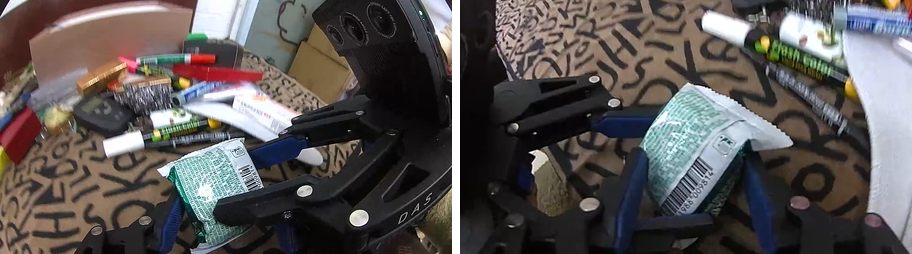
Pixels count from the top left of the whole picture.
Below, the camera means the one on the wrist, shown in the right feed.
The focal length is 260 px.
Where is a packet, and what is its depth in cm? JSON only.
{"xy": [691, 157], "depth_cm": 10.8}
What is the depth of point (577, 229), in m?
0.062
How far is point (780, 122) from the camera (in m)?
0.144
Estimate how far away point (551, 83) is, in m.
0.145
